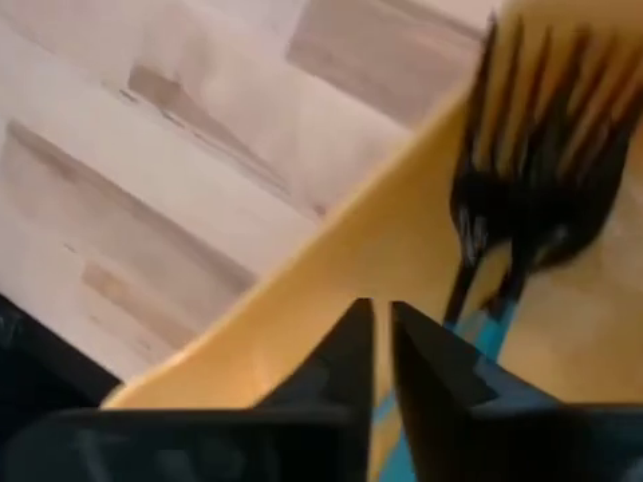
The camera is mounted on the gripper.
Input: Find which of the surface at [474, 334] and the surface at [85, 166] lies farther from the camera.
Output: I'd go with the surface at [85, 166].
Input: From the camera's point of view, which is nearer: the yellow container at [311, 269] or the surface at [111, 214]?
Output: Going with the yellow container at [311, 269].
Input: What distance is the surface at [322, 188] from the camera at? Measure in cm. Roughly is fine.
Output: It's 19 centimeters away.
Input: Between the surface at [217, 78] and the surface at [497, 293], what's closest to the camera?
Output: The surface at [497, 293], by the look of it.
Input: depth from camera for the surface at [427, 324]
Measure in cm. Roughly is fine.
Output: 9 centimeters or so.
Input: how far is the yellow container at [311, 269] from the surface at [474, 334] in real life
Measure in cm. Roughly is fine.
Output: I get 7 centimeters.
